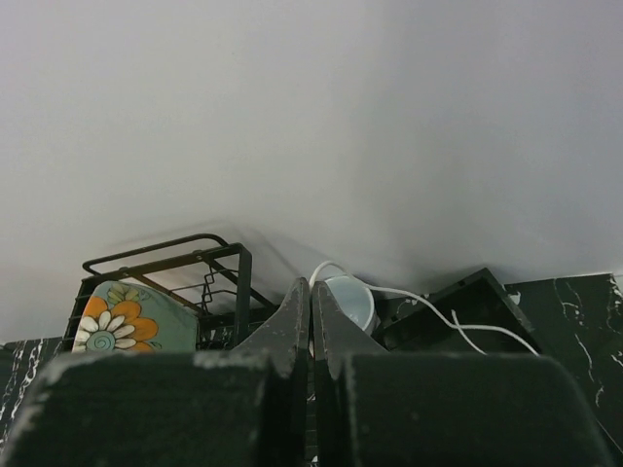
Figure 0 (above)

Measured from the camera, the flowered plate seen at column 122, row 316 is 271 mm away.
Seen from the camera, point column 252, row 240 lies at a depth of 420 mm.
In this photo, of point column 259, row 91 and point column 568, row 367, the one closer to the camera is point column 259, row 91.
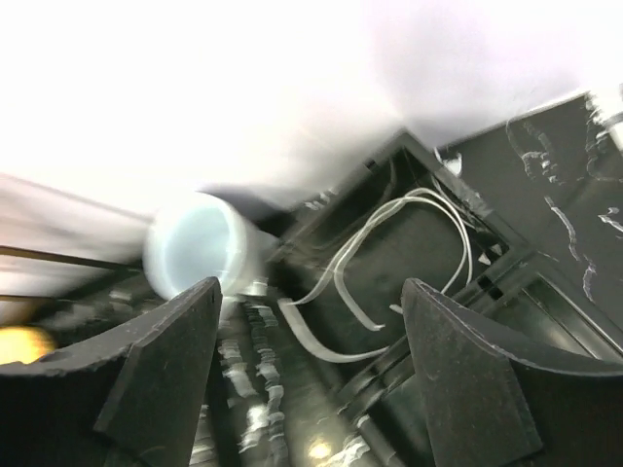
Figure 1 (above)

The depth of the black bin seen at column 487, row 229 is 252 mm.
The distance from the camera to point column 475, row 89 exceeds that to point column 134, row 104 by 62 mm.
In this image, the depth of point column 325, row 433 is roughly 330 mm.
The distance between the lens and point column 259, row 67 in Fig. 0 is 237 mm.
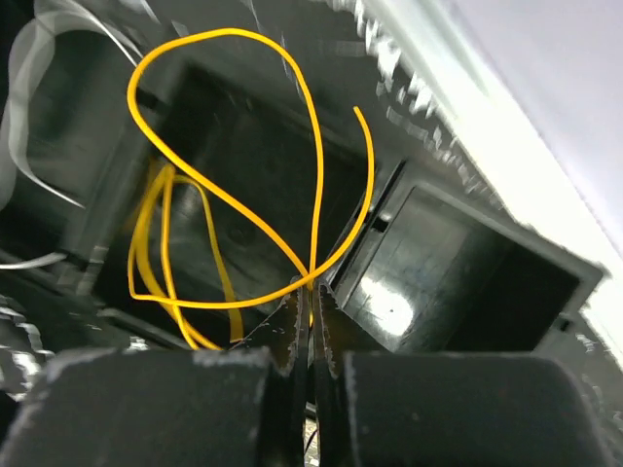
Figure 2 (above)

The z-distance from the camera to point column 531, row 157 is 268 mm.
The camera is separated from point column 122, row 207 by 189 mm.
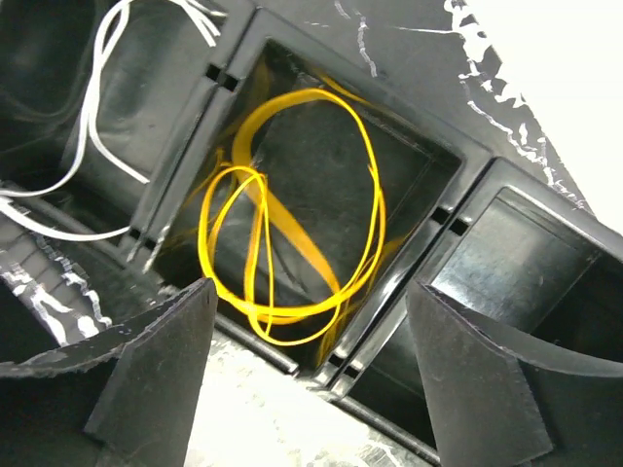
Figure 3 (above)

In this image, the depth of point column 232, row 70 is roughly 169 mm.
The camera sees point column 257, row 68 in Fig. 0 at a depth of 238 mm.
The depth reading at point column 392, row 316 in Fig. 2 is 279 mm.
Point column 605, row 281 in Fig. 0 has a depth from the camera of 464 mm.
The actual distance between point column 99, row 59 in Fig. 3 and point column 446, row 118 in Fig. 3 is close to 225 mm.
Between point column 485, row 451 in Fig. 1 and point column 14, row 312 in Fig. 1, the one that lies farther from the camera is point column 14, row 312 in Fig. 1.
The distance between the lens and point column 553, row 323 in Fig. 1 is 280 mm.
